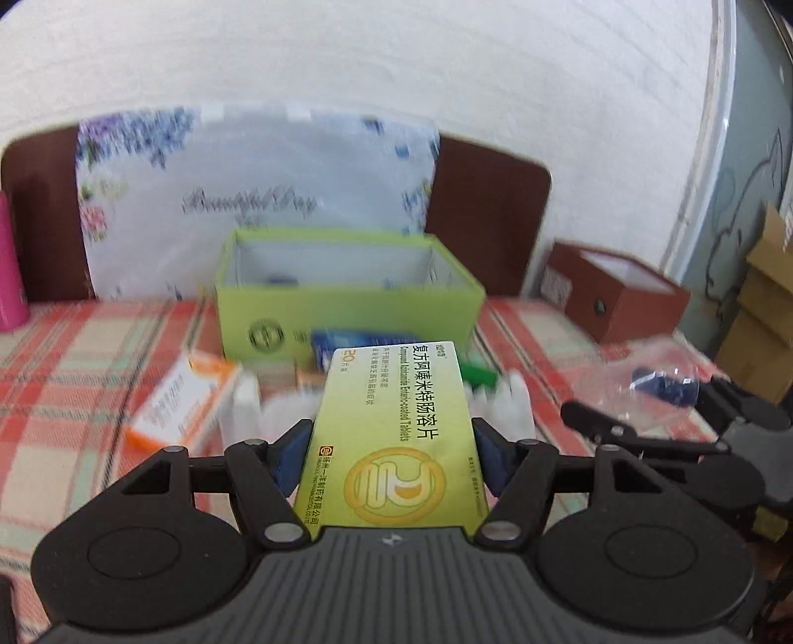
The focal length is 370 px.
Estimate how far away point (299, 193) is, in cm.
42.7
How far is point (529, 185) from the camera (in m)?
0.51
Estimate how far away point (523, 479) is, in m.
0.08
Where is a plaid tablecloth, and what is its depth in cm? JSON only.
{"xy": [74, 356], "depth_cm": 29.9}
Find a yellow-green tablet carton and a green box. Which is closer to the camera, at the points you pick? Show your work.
Yellow-green tablet carton: pixel (394, 426), depth ≈ 13.3 cm
Green box: pixel (347, 307), depth ≈ 35.2 cm
Comparison: 13.3 < 35.2
Closer to the camera: yellow-green tablet carton
